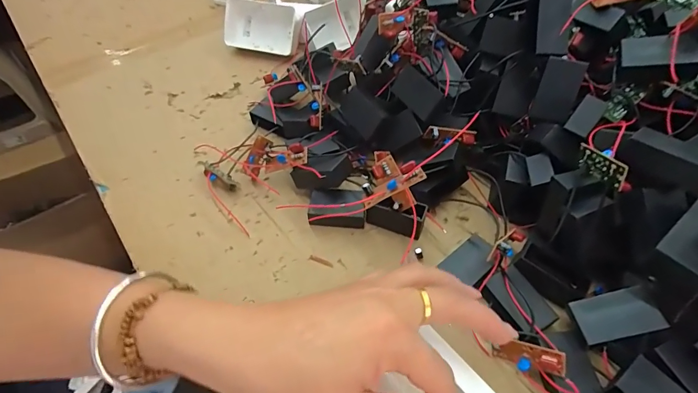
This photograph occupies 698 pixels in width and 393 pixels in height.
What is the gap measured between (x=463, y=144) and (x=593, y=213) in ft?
0.42

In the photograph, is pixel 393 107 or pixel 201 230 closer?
pixel 201 230

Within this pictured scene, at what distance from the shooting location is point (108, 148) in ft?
1.32

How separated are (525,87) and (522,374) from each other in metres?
0.23

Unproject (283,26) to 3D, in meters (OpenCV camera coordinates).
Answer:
(-0.081, -0.211, 0.483)

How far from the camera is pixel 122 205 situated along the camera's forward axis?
35.7 centimetres

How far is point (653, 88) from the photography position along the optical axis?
0.958ft

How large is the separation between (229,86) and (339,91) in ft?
0.43

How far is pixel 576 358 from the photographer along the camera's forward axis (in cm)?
25.7

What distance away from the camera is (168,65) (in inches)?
18.61

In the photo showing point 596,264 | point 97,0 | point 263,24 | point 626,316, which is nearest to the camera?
point 626,316

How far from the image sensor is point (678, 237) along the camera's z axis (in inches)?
8.64

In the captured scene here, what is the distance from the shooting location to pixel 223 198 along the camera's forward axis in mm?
356

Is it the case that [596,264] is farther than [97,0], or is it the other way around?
[97,0]

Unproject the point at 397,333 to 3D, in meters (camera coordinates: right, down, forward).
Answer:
(0.022, 0.063, 0.179)

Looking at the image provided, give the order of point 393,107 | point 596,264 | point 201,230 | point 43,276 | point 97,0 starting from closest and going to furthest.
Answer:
point 43,276 → point 596,264 → point 201,230 → point 393,107 → point 97,0

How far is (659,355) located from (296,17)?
0.46 meters

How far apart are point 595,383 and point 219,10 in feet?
2.05

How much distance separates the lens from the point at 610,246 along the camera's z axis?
0.860ft

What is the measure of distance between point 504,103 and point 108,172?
37.7 centimetres

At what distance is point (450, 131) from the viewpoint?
33.9cm

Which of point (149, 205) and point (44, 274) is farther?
point (149, 205)

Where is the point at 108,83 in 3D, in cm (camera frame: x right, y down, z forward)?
(-28.3, -13.3, 45.6)
